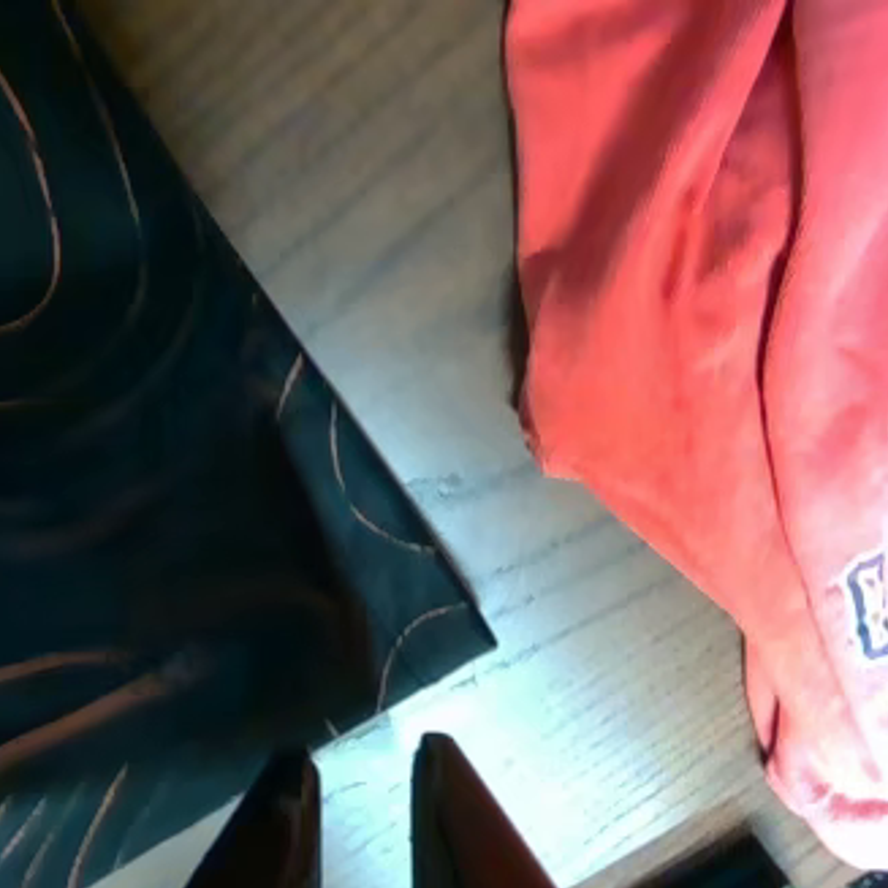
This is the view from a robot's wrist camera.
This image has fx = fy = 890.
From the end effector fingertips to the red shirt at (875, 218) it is 15cm.
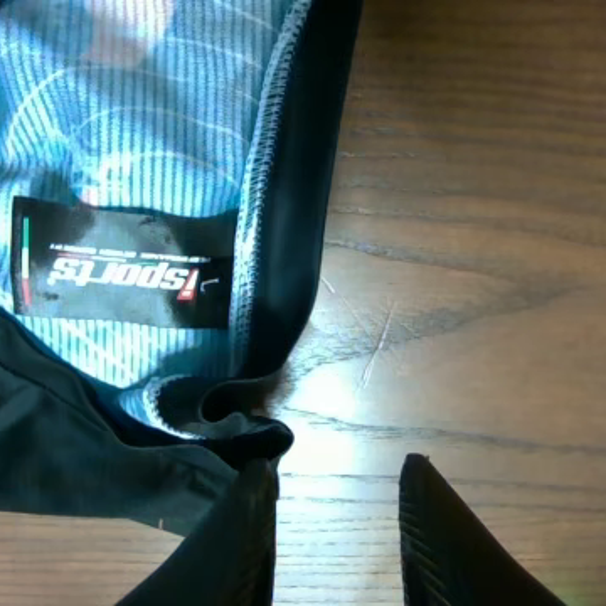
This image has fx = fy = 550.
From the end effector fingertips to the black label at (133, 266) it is 8cm.
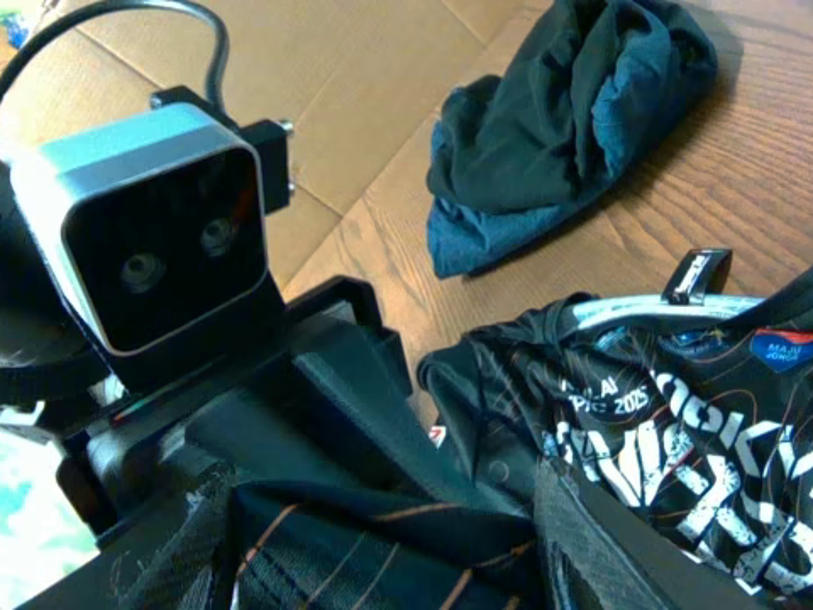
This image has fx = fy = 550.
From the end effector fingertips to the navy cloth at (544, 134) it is 44cm.
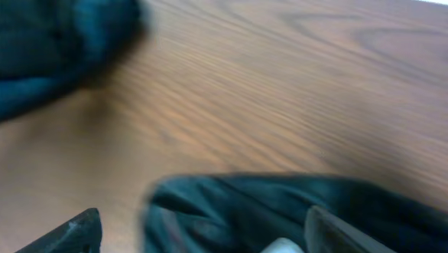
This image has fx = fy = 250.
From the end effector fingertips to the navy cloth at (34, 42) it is 28cm.
